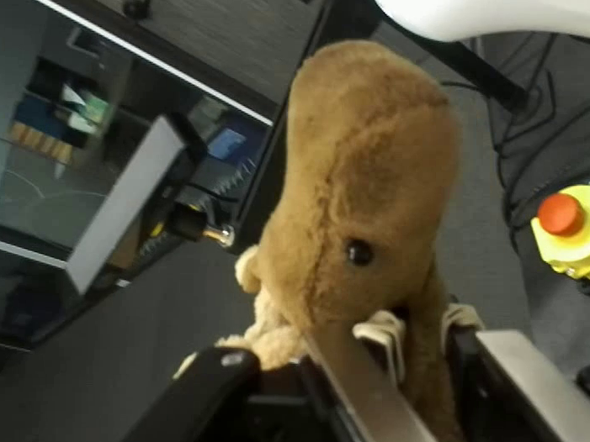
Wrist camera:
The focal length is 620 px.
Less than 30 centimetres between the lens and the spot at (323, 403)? Yes.
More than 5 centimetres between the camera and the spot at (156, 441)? Yes.
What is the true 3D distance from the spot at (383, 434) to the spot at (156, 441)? ~3.5 centimetres
